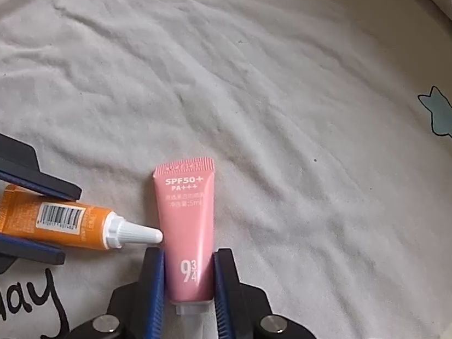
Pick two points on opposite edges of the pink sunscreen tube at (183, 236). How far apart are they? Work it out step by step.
Physical size ≈ 7.0 cm
Opposite edges: (183, 160), (183, 336)
Size in pixels = 336 − 160 = 176 px
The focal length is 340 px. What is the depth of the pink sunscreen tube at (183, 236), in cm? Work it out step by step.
Distance from the camera = focal length × physical size ÷ size in pixels = 340 × 7.0 ÷ 176 = 13.5 cm
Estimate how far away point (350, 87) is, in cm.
14.7
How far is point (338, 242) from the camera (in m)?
0.13
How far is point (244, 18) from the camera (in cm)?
16.4
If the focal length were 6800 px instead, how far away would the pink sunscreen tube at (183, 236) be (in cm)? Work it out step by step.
Distance from the camera = focal length × physical size ÷ size in pixels = 6800 × 7.0 ÷ 176 = 270.5 cm
